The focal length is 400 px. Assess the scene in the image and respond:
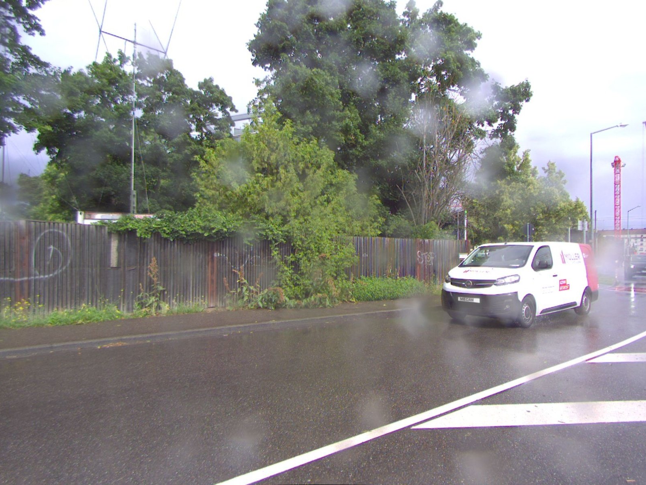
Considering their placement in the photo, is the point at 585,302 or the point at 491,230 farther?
the point at 491,230

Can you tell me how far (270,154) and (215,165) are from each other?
1.95 meters

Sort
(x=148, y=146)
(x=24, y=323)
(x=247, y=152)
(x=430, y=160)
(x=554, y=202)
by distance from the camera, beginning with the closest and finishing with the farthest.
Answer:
(x=24, y=323) < (x=247, y=152) < (x=430, y=160) < (x=148, y=146) < (x=554, y=202)

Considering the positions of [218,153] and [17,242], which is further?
[218,153]

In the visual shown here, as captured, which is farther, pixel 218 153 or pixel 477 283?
pixel 218 153

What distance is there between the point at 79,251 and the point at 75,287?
2.51 ft

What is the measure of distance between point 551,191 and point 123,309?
31337 millimetres

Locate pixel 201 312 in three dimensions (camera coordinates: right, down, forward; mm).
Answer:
(-2990, 1648, 9782)

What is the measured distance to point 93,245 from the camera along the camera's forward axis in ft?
29.3

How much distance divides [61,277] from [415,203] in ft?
48.4

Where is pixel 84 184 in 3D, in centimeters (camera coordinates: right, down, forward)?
(-1463, -343, 2450)

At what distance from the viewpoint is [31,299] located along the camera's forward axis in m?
8.29

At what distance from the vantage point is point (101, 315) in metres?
8.55

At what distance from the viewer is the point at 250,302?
35.9 ft

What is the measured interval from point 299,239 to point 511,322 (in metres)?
6.17

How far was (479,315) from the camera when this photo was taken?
9153 mm

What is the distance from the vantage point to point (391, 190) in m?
18.0

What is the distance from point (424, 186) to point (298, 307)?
8654 millimetres

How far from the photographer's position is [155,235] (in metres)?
9.63

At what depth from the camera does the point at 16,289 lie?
8.13 meters

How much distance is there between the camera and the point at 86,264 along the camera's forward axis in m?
8.85

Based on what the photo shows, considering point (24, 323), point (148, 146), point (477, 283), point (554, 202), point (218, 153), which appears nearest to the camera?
point (24, 323)

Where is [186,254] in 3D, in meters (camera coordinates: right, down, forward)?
(-3.49, 0.28, 10.15)
